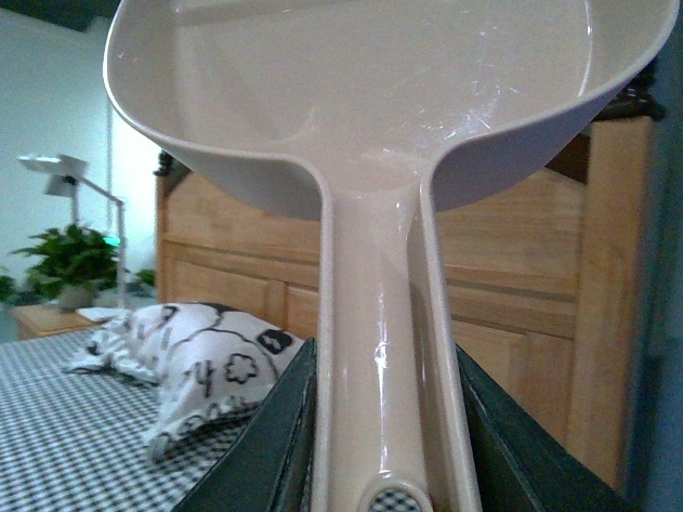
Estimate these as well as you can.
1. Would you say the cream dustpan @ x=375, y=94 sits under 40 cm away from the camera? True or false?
true
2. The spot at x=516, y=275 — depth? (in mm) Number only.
622
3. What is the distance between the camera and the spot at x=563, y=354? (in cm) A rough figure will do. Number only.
58
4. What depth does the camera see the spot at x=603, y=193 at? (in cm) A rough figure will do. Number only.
54
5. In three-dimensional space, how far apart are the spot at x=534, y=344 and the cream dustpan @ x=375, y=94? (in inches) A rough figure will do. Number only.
21
